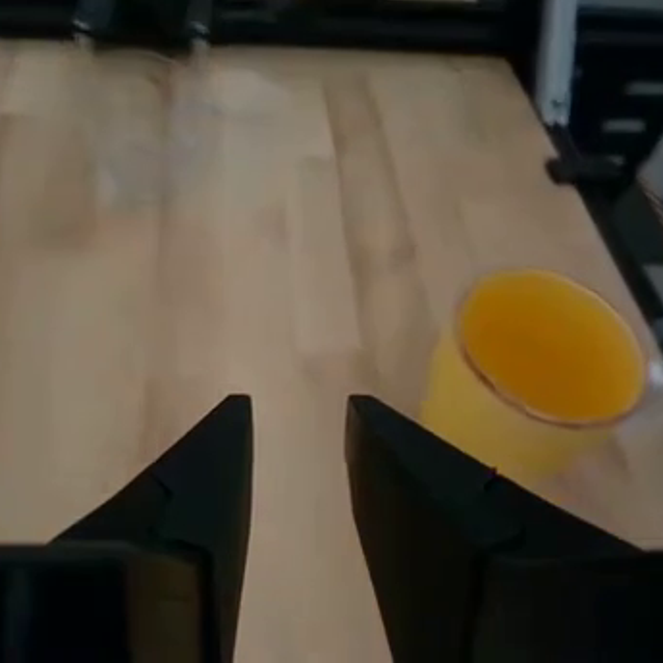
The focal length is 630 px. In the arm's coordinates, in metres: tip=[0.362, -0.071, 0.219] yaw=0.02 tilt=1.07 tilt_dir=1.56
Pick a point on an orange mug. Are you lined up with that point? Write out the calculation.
Orange mug: pixel (538, 374)
Going straight down, the gripper lands: below the image
Gap right in the image: about 0.153 m
Gap up in the image: about 0.143 m
Image right, in the arm's axes = (cos(yaw), sin(yaw)) = (cos(0.02), sin(0.02)) = (1.000, 0.020)
Image up, in the arm's axes = (-sin(yaw), cos(yaw)) = (-0.020, 1.000)
Move = gap right * image right + gap up * image up = 0.153 * (1.000, 0.020) + 0.143 * (-0.020, 1.000) = (0.150, 0.146) m
New position = tip + move = (0.362, -0.071) + (0.150, 0.146) = (0.512, 0.075) m
Length of the move = sqrt(0.150^2 + 0.146^2) = 0.209 m
Lined up (within 0.02 m)? 0.209 >= 0.02, so no
